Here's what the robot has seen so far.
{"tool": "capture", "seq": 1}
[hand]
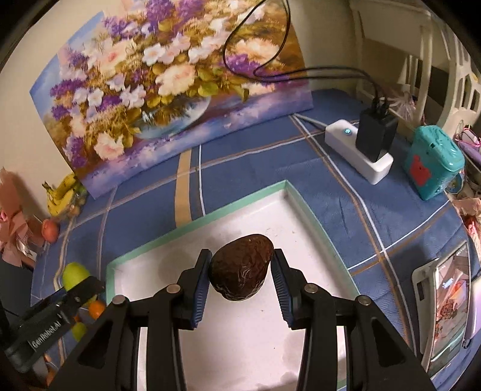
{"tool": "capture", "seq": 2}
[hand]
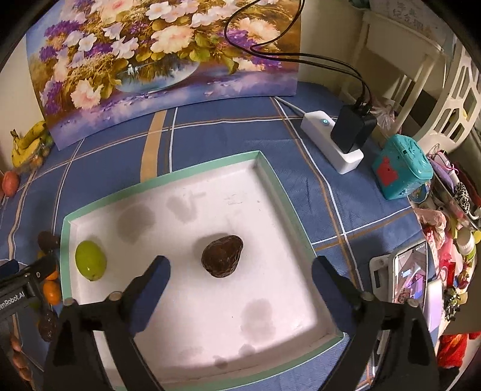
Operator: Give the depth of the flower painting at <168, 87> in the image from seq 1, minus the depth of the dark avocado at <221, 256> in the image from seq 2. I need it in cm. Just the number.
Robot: 10.4
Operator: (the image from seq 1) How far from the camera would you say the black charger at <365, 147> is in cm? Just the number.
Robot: 18.7
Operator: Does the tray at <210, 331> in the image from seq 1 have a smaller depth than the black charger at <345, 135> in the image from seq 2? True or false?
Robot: true
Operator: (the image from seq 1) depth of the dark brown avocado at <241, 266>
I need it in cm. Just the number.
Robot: 9.2
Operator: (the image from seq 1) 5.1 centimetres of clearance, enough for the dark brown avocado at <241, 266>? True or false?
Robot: true
